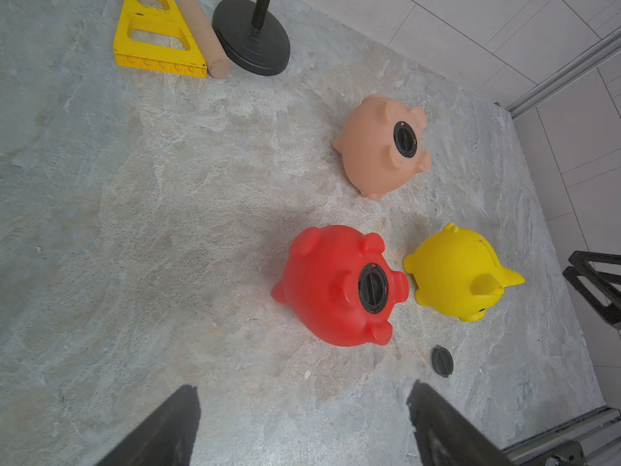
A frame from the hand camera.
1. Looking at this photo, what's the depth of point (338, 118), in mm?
415 mm.
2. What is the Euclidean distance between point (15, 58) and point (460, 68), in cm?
I get 76.8 cm.
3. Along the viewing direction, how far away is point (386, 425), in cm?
It's about 29.9 cm away.
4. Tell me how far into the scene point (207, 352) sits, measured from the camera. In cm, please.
Its depth is about 24.1 cm.
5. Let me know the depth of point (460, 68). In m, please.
0.636 m from the camera.
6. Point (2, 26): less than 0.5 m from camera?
yes
